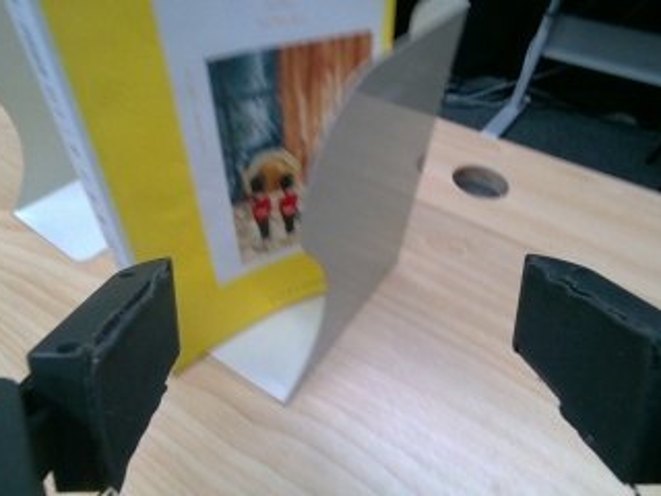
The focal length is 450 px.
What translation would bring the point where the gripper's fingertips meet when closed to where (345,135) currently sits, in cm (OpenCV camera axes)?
(0.2, -4.9, 5.6)

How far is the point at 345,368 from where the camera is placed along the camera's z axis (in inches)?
10.14

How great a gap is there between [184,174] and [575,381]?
164 mm

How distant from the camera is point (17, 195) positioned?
0.340m

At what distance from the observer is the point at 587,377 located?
7.4 cm

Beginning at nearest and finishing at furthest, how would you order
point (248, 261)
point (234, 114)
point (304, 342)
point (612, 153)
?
point (234, 114) < point (248, 261) < point (304, 342) < point (612, 153)

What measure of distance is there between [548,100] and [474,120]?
1.294 feet

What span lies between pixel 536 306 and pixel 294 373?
18.6 centimetres

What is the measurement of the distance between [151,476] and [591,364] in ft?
0.673

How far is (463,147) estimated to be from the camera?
440 millimetres

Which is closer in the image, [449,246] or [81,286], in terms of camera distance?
[81,286]

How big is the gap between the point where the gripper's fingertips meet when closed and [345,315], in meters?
0.155

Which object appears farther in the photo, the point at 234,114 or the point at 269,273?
the point at 269,273

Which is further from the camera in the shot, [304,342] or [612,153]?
[612,153]

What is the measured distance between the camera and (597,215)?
381 millimetres

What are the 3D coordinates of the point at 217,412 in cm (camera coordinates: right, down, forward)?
(-5.9, 8.6, 23.2)

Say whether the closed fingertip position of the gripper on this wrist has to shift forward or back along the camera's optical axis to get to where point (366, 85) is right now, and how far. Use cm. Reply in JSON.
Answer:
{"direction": "forward", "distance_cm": 5.2}

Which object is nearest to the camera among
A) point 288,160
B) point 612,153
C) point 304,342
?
point 288,160

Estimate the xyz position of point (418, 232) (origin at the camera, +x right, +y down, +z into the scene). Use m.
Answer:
(0.067, -0.012, 0.347)

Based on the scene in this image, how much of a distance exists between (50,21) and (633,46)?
6.232ft

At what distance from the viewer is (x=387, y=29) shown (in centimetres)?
21.0

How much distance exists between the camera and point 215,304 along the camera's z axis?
0.243 m

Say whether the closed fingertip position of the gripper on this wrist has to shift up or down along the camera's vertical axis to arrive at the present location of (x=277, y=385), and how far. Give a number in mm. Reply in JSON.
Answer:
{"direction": "down", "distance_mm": 69}

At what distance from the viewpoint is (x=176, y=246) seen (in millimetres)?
207

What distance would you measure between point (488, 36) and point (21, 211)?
1.864 meters

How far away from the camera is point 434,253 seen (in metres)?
0.332

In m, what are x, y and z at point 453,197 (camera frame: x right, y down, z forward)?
(0.103, -0.043, 0.382)
